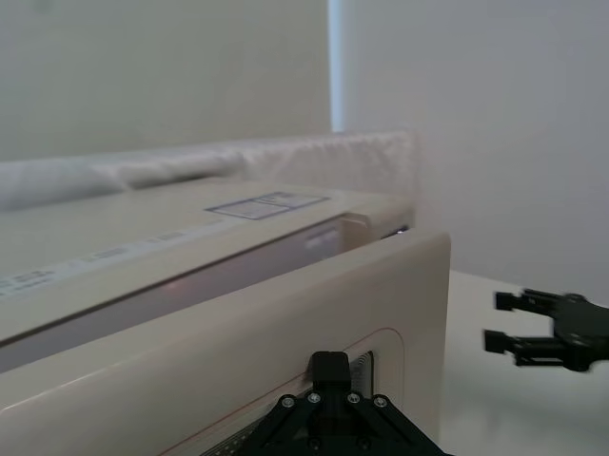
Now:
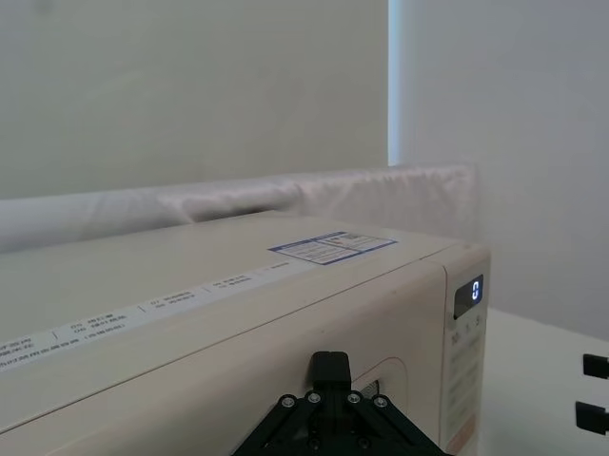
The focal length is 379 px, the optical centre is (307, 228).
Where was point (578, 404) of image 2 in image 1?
[486, 331]
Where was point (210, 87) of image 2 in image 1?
[142, 52]
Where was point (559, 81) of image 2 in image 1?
[486, 48]
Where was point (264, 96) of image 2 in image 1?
[200, 61]
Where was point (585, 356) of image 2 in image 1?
[497, 294]
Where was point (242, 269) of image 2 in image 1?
[176, 227]
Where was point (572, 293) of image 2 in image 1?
[500, 246]
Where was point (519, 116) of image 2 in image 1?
[452, 82]
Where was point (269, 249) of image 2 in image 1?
[206, 209]
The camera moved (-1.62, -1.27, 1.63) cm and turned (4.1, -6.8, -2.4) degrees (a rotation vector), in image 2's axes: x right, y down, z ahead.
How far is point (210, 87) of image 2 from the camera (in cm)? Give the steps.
In image 1: (142, 52)
Lens distortion: small
Without the rotation = (142, 52) rotated by (-4.1, 6.8, 2.4) degrees = (203, 85)
Disparity in x = 203 - 210 = -7 px, too small to triangulate
Estimated depth ~ 57.8 cm
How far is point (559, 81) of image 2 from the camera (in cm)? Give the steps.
In image 1: (486, 48)
Lens distortion: small
Without the rotation = (486, 48) rotated by (-4.1, 6.8, 2.4) degrees = (545, 78)
Disparity in x = 545 - 559 = -14 px
Pixels from centre = 545 - 307 = 238 px
Depth = (focal length * move right - pixels from centre * move ahead) / disparity = (379 * (-1.62) - 238 * 1.63) / (-14) = (-613.98 - 387.94) / (-14) = -1001.92 / (-14) = 71.6 cm
